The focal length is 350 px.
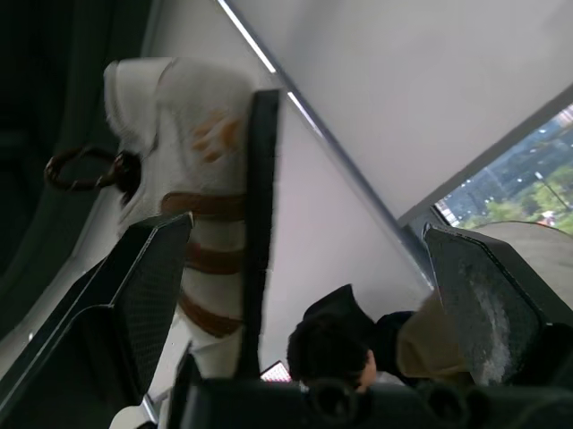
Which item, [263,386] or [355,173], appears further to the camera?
[355,173]

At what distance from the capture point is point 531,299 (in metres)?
0.07

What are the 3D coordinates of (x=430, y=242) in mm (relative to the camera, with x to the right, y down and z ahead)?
(43, 9, 103)

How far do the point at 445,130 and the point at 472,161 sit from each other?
0.341 ft

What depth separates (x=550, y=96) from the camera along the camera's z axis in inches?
29.77

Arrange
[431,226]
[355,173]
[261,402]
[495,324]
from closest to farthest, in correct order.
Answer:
[261,402] < [495,324] < [431,226] < [355,173]

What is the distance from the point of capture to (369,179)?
3.536ft

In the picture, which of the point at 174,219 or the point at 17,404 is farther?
the point at 174,219

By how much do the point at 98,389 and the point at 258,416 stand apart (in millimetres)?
37

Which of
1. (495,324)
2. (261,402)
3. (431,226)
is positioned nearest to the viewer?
(261,402)

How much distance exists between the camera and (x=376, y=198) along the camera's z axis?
1083 millimetres

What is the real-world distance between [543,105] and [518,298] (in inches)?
36.16

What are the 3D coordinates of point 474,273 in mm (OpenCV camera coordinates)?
(44, 14, 80)

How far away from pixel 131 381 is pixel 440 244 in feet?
0.27

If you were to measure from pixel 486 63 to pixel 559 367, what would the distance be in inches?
36.73

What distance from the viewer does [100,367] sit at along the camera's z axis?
6.5 cm

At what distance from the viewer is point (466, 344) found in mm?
83

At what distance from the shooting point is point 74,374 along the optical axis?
5.9 centimetres

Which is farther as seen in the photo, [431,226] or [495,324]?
[431,226]

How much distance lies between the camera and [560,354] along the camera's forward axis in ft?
0.20

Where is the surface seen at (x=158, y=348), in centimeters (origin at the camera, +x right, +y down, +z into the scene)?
(-3.0, 3.1, 8.0)

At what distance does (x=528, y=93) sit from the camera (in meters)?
0.78

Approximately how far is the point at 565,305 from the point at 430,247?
41 millimetres
